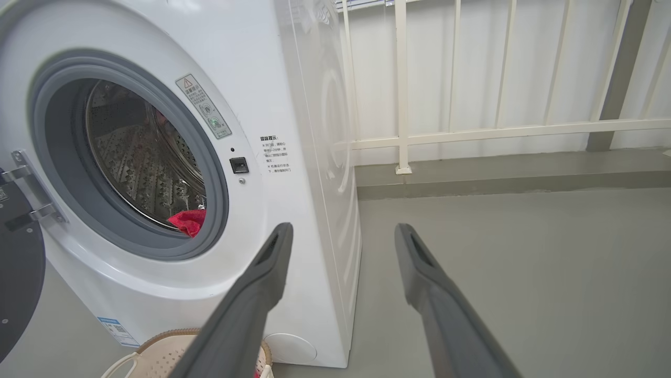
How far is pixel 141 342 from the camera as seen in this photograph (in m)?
0.62

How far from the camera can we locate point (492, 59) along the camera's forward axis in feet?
3.49

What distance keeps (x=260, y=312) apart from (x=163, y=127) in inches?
34.04

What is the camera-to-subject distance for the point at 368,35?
1.11 meters

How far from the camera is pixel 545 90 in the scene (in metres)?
1.06

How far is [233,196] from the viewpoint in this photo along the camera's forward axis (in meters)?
0.38

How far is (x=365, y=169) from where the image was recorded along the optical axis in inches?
54.18

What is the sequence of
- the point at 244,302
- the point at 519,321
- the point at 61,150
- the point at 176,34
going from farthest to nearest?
the point at 519,321 > the point at 61,150 > the point at 176,34 > the point at 244,302

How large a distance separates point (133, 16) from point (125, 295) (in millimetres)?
517

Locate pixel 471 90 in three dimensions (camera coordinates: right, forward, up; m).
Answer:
(0.625, 1.133, 0.542)

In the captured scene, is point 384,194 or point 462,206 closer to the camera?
point 462,206

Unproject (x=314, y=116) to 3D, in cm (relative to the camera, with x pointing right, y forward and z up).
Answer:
(-2.6, 35.8, 13.1)

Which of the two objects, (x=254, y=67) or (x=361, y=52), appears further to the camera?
(x=361, y=52)

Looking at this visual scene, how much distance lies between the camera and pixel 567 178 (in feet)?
3.34

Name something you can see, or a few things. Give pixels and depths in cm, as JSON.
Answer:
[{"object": "cream railing", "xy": [473, 134], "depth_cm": 115.5}]

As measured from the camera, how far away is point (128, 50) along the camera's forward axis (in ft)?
0.99

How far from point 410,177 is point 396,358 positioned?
844 millimetres

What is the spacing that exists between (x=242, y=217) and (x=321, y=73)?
0.25m
